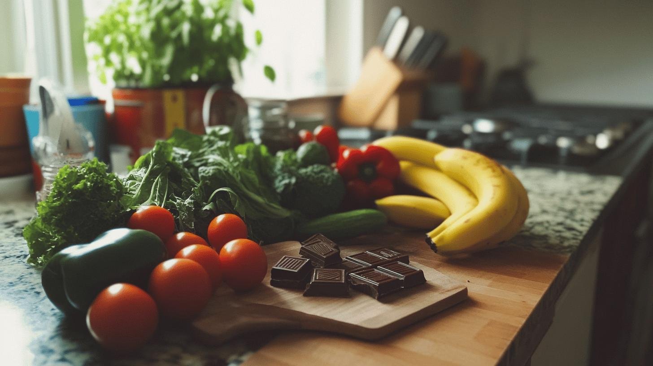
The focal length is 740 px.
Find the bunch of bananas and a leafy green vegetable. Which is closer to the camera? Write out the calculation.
Bunch of bananas: at (454, 196), depth ≈ 102.4 cm
Leafy green vegetable: at (211, 184), depth ≈ 91.5 cm
Comparison: 91.5 < 102.4
Closer: leafy green vegetable
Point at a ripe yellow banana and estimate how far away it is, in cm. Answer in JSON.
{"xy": [485, 194], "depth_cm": 94.8}
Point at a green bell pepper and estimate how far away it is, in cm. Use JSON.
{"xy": [100, 267], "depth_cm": 70.8}
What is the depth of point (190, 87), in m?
1.322
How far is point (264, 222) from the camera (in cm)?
94.5
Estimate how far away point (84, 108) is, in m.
1.199
